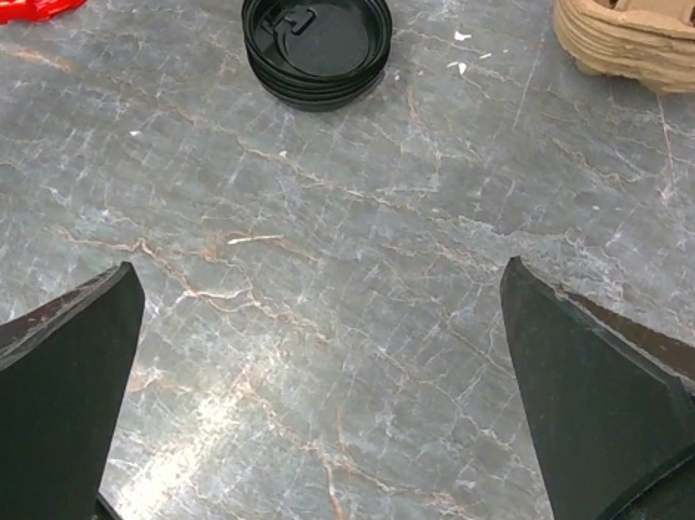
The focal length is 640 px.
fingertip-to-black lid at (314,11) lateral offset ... left: 0.7 cm
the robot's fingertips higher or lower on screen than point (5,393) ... higher
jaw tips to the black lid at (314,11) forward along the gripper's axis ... 27.2 cm
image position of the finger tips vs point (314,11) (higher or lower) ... lower
